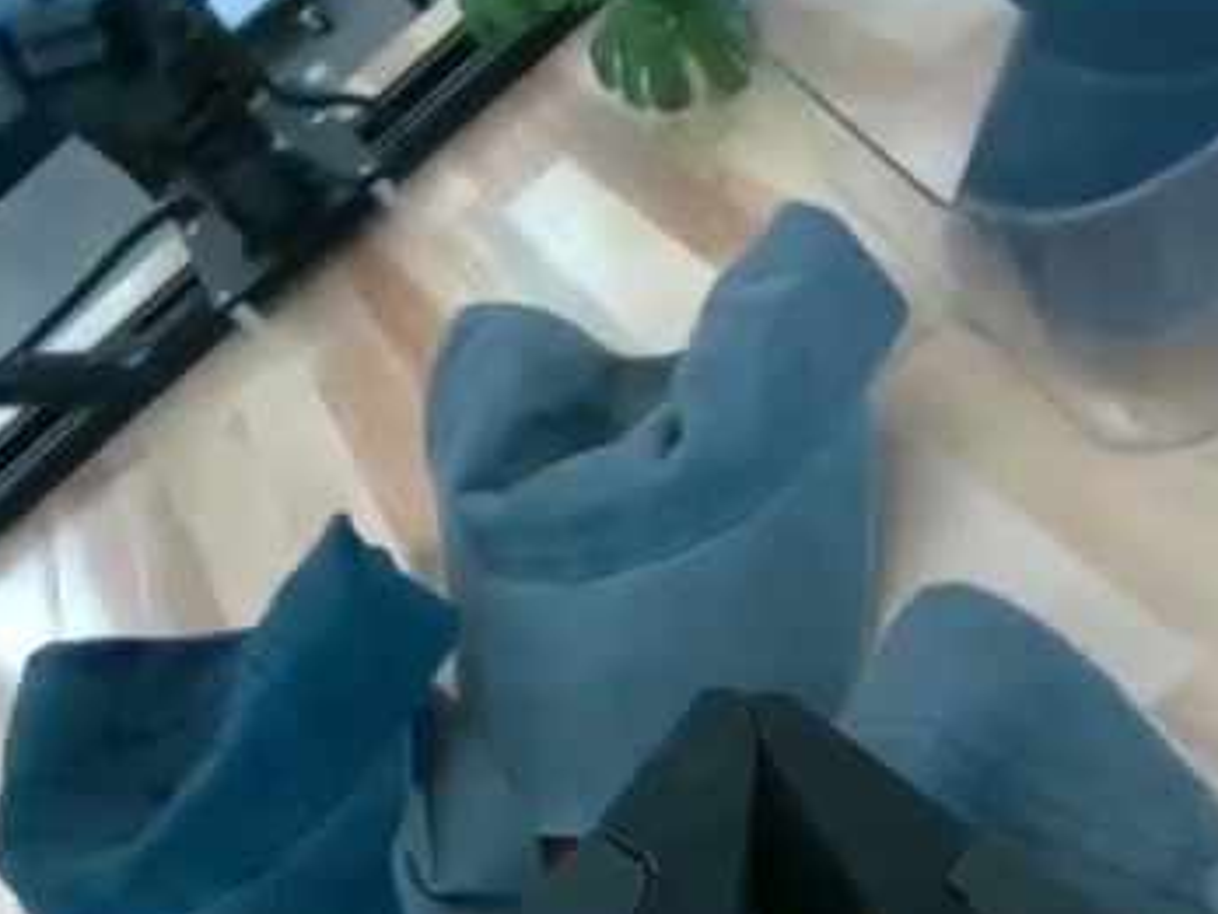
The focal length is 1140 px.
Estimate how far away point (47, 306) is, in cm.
80.2
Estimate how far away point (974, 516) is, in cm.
35.2
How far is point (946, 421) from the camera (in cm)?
37.7
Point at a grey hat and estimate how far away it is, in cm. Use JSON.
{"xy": [652, 481], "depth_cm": 32.7}
